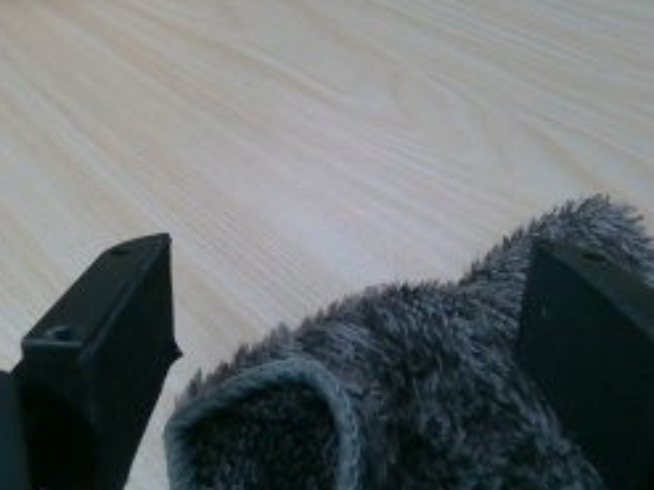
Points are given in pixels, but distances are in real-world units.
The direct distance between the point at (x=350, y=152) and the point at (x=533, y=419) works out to 11.6 centimetres.
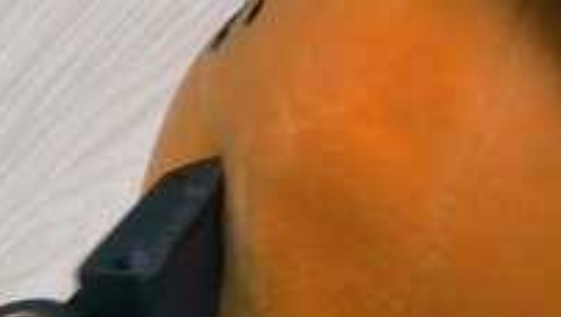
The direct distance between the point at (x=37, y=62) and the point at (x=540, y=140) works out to 27.5 centimetres.
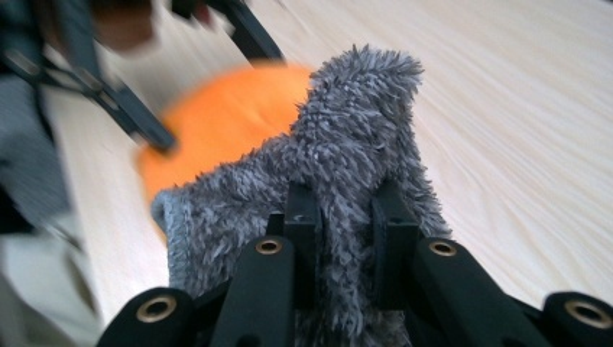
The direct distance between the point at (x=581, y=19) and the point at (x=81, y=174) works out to 53.1 centimetres.
